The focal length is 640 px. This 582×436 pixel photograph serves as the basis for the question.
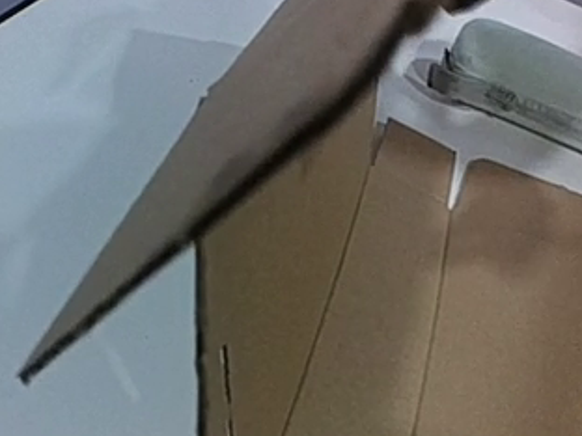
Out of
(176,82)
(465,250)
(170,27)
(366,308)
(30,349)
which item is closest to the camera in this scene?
(30,349)

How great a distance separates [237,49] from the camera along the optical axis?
0.506m

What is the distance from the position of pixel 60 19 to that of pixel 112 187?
0.225 metres

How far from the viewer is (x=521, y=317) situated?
348 millimetres

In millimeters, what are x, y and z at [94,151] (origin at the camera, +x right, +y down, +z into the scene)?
(-128, -44, 404)

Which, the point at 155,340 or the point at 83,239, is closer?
the point at 155,340

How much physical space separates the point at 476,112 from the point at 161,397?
32.9 centimetres

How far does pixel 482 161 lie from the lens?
442mm

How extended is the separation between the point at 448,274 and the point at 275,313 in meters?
0.108

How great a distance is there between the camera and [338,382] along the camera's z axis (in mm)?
304

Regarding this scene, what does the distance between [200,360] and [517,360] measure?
0.169m

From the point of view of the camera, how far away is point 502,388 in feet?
1.031

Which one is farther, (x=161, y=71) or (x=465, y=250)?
(x=161, y=71)

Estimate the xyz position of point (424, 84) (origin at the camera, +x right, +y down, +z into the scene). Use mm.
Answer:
(108, -106, 501)

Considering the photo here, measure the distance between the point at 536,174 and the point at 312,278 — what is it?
20.5 cm

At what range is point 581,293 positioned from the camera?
0.367 metres

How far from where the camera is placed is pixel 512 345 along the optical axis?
334 mm

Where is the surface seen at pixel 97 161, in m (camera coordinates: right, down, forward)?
(-0.123, -0.037, 0.398)

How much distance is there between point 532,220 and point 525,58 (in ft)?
0.440

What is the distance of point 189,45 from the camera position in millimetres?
503

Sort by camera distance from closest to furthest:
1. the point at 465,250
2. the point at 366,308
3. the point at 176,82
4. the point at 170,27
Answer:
the point at 366,308 → the point at 465,250 → the point at 176,82 → the point at 170,27

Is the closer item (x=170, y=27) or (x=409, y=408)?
(x=409, y=408)

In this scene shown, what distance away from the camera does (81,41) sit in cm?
49.4
